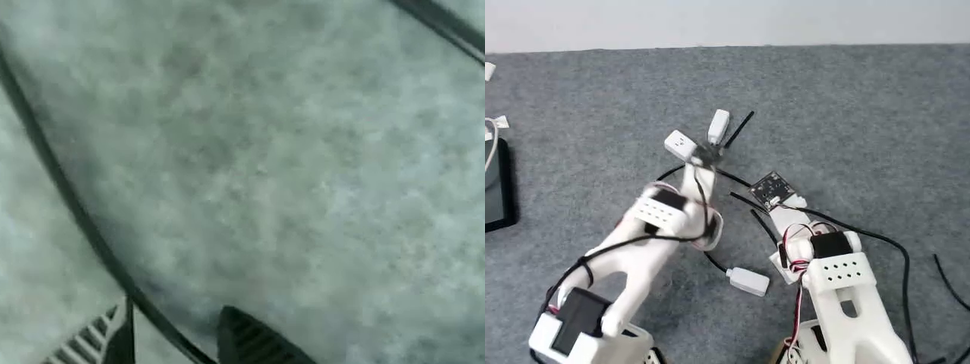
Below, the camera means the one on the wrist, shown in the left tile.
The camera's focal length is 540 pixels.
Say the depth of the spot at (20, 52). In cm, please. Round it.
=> 10
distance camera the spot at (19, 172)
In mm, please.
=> 103
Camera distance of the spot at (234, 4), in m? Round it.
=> 0.10
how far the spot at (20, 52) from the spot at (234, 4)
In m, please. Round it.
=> 0.04
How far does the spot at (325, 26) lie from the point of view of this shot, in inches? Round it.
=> 4
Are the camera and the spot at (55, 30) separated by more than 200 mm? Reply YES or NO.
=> NO
